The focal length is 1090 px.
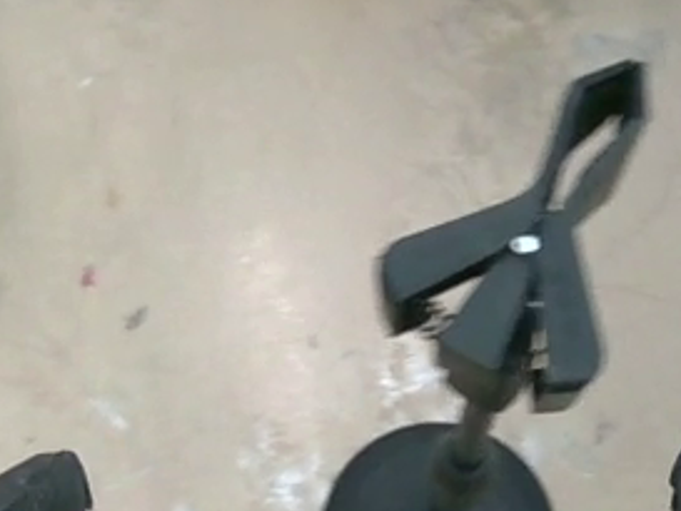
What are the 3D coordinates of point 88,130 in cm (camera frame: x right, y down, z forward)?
(-13.6, -6.6, 59.9)

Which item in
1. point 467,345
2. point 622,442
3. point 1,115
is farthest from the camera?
point 1,115

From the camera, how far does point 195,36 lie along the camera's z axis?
62.7 centimetres

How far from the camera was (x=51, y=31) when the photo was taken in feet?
2.063

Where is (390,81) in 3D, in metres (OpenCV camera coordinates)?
(0.028, -0.096, 0.611)

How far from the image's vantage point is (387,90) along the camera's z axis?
60.8cm

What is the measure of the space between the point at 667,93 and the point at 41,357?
366mm

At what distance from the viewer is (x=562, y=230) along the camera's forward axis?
22.8 cm

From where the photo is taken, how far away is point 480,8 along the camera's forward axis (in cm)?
63.3

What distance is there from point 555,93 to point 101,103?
250 mm

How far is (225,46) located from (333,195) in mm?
114

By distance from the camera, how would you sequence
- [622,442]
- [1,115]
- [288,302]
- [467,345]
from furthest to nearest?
[1,115] → [288,302] → [622,442] → [467,345]

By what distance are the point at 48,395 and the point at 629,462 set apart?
0.285 metres

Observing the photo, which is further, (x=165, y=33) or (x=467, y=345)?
(x=165, y=33)

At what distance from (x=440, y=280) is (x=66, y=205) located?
391mm

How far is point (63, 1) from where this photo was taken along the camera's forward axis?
0.638 m

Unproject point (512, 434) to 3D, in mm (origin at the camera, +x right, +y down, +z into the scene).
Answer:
(84, 88, 519)

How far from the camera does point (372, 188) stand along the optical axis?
0.581m

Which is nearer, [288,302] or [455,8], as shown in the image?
[288,302]

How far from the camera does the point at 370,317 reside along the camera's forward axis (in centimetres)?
54.8

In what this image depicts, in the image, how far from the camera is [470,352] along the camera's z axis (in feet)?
0.733

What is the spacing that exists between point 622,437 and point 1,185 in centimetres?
34.7

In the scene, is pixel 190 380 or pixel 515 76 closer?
pixel 190 380
